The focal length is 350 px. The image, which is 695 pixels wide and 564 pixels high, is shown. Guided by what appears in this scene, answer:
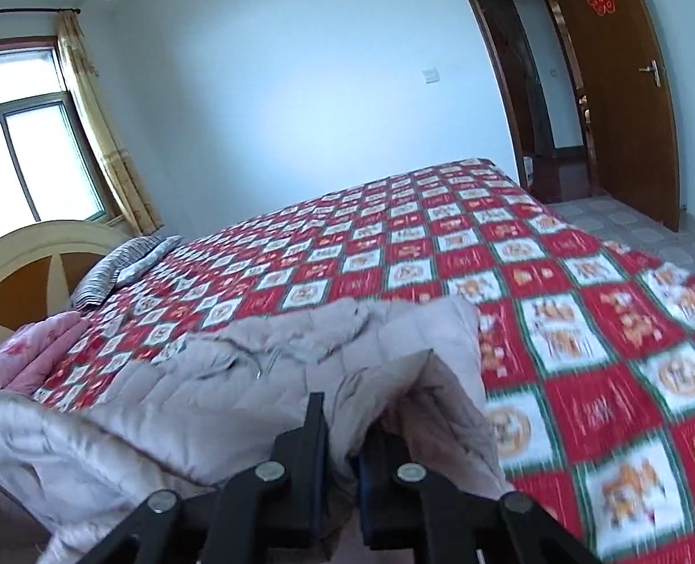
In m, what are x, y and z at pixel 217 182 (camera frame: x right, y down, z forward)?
(-0.939, -0.741, 2.366)

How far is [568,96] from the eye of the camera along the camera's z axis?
9.812 ft

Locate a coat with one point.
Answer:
(147, 411)

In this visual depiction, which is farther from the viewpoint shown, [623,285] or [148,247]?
[148,247]

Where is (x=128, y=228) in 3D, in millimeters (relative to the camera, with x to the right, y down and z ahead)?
(-1344, -366, 1850)

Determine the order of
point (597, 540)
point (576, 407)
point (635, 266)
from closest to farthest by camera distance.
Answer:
point (597, 540), point (576, 407), point (635, 266)

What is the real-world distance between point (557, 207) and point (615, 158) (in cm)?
61.8

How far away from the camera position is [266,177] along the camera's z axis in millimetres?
2322

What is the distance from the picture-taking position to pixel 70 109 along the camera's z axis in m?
1.50

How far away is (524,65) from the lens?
2.93 m

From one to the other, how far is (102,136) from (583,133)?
4.56 metres

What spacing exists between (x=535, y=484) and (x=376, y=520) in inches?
8.52

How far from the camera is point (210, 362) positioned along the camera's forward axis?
0.41 metres

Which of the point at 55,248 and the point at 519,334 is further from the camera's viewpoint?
the point at 55,248

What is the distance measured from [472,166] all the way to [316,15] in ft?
5.29

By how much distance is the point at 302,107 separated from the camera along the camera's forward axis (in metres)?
2.09

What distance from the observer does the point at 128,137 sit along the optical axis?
2110mm

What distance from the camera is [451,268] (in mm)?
539
